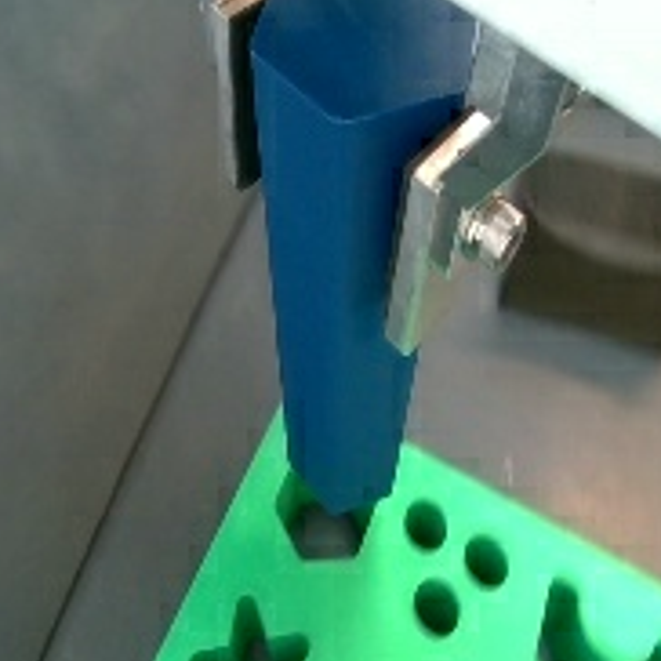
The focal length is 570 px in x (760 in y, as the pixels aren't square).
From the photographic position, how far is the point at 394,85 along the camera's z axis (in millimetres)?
123

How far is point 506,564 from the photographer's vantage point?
0.288 metres

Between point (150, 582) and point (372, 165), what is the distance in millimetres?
269

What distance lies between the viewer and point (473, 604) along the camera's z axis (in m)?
0.275

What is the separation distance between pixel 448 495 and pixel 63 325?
0.781ft

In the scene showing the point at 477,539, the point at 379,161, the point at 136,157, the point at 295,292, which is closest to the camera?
the point at 379,161

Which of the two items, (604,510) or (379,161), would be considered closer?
(379,161)

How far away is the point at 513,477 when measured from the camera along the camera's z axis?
0.363m

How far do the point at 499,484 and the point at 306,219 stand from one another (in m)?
0.261

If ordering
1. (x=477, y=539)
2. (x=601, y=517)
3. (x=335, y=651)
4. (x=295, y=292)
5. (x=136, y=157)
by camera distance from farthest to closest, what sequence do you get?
1. (x=136, y=157)
2. (x=601, y=517)
3. (x=477, y=539)
4. (x=335, y=651)
5. (x=295, y=292)

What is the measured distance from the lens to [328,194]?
0.131 m

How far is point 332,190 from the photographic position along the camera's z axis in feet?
0.425

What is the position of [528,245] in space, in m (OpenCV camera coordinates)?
(0.131, -0.043, 0.388)

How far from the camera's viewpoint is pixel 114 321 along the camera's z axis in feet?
1.194

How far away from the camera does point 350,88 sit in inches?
4.79

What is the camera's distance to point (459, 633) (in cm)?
26.8

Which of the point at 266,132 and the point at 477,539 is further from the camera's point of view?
the point at 477,539

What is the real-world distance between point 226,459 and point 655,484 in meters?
0.269

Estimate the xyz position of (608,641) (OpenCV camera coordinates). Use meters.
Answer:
(0.129, 0.108, 0.268)

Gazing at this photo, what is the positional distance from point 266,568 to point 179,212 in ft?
0.727

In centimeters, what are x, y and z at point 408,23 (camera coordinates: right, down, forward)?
(1.8, -5.3, 13.2)

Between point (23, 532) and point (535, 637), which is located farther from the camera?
point (23, 532)

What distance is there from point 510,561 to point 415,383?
0.421 ft
